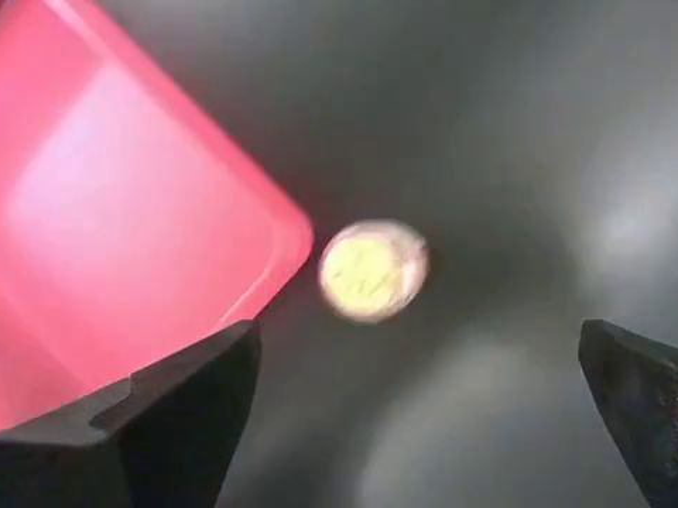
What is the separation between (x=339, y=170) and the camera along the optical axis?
9.23 inches

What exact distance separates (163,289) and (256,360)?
0.181 meters

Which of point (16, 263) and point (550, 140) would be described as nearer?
point (550, 140)

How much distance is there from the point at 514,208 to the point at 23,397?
0.272 m

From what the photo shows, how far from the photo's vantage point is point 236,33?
246mm

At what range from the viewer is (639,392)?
80 millimetres

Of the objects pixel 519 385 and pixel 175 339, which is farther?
pixel 175 339

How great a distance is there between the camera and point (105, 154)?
0.272m

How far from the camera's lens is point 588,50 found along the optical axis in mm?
198

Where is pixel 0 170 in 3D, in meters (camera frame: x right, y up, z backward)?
(-0.201, 0.050, -0.292)

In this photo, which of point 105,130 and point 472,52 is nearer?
point 472,52

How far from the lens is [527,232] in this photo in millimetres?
210

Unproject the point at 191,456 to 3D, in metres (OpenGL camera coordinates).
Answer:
(-0.024, -0.034, -0.077)

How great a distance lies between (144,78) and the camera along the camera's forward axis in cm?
26.1

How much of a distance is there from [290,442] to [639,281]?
19.6 centimetres

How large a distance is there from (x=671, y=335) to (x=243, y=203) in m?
0.219

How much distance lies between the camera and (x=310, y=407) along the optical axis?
0.815 ft
